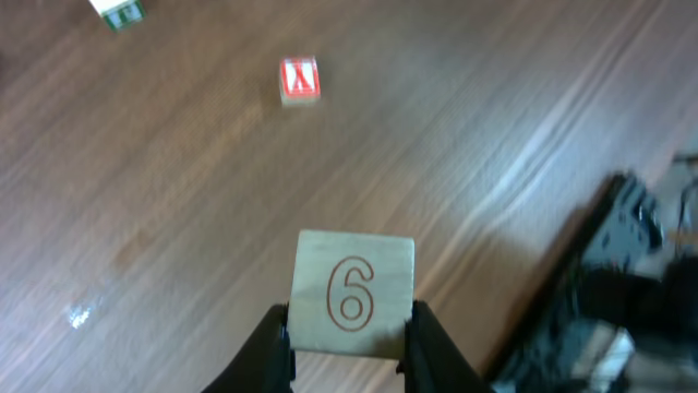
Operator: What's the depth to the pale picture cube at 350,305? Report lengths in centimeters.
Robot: 9.0 centimeters
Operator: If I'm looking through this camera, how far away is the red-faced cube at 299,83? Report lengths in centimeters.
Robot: 29.6 centimeters
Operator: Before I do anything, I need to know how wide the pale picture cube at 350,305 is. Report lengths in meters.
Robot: 0.031 meters
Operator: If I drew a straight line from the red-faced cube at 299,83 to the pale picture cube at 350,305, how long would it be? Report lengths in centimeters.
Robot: 24.3 centimeters
